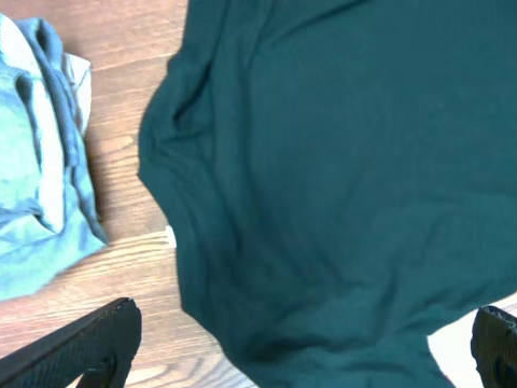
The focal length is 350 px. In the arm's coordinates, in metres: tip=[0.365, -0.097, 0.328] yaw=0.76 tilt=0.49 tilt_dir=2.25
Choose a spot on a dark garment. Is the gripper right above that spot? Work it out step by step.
Dark garment: pixel (396, 146)
Where the gripper would land: (295, 231)
Gap right in the image ~ 0.125 m
Gap up in the image ~ 0.106 m
Image right, in the arm's axes = (cos(yaw), sin(yaw)) = (cos(0.76), sin(0.76)) = (0.725, 0.689)
Image up, in the arm's axes = (-sin(yaw), cos(yaw)) = (-0.689, 0.725)
Move = gap right * image right + gap up * image up = 0.125 * (0.725, 0.689) + 0.106 * (-0.689, 0.725) = (0.018, 0.163) m
New position = tip + move = (0.365, -0.097) + (0.018, 0.163) = (0.383, 0.066) m
Distance to move = sqrt(0.018**2 + 0.163**2) = 0.164 m
Lined up (within 0.02 m)? 0.164 >= 0.02, so no
